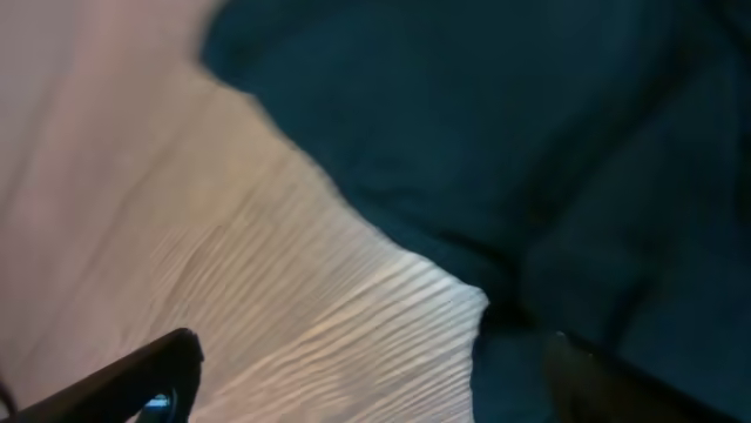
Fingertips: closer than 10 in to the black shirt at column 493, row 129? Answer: Yes
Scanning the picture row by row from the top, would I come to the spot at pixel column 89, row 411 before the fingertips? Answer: No
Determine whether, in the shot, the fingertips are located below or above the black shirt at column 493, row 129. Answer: Below
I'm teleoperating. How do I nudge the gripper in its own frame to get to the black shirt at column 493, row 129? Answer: 2.6 in right / 0.9 in up / 5.5 in forward
